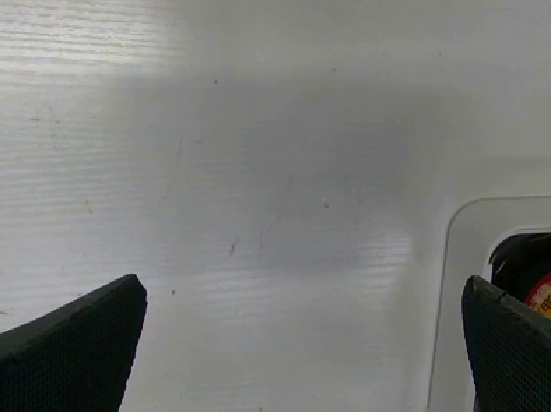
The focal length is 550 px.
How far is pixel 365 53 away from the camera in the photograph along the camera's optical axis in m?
0.25

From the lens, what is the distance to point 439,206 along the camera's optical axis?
28.2 cm

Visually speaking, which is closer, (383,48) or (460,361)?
(383,48)

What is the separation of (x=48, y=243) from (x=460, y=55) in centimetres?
21.2

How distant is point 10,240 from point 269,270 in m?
0.12

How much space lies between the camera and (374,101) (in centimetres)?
26.0

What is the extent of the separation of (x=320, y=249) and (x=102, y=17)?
5.69 inches

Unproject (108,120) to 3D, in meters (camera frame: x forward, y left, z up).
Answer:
(0.246, 0.072, 0.037)

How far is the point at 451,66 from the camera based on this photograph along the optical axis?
0.26m

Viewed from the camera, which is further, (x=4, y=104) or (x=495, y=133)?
(x=495, y=133)

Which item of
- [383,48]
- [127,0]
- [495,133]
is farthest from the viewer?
[495,133]

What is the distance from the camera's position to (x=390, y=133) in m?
0.27

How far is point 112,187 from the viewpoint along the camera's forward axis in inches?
10.06

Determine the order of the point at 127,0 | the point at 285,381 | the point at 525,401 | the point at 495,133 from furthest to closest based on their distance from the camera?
1. the point at 285,381
2. the point at 495,133
3. the point at 127,0
4. the point at 525,401

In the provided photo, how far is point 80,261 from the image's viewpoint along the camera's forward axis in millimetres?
264

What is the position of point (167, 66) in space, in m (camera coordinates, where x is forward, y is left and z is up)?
(0.242, 0.046, 0.060)

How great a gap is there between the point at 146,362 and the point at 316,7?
192 mm

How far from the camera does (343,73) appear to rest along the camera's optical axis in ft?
0.83

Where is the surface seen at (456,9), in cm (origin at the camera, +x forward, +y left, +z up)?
(25.2, -8.5, 9.2)

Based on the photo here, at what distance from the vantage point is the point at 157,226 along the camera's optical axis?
0.26m

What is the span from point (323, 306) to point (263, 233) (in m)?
0.05

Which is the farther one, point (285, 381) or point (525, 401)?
point (285, 381)

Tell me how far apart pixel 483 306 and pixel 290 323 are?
178 mm
